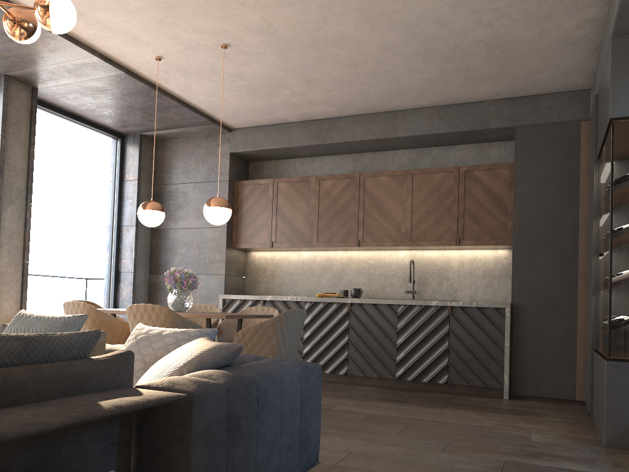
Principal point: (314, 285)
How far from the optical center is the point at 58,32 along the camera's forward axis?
268cm

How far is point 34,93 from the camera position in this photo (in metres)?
5.58

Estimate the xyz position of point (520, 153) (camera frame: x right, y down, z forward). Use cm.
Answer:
(208, -134, 548)

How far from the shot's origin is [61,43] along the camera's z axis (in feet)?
15.1

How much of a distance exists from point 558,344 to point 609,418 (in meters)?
1.76

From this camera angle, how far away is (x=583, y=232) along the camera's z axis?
5.22 m

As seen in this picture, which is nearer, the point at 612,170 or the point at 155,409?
the point at 155,409

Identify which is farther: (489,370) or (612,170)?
(489,370)

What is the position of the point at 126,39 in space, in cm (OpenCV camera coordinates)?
(-159, -208, 458)

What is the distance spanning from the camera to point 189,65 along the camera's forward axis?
16.6 feet

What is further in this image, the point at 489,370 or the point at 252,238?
the point at 252,238

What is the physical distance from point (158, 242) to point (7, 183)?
2.16m

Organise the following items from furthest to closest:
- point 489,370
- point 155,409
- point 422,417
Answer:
point 489,370 > point 422,417 > point 155,409

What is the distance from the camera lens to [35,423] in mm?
1250

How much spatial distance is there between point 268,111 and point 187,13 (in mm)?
2116

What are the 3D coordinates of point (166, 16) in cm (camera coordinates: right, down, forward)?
(-114, -208, 420)

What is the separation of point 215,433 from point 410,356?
4.15m

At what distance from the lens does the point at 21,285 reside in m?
5.52

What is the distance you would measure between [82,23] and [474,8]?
3.05 m

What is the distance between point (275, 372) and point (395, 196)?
4180mm

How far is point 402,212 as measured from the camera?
20.0 feet

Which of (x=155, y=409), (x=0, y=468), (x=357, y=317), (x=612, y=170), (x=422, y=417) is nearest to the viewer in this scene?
(x=0, y=468)

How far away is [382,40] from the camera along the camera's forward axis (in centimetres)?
446
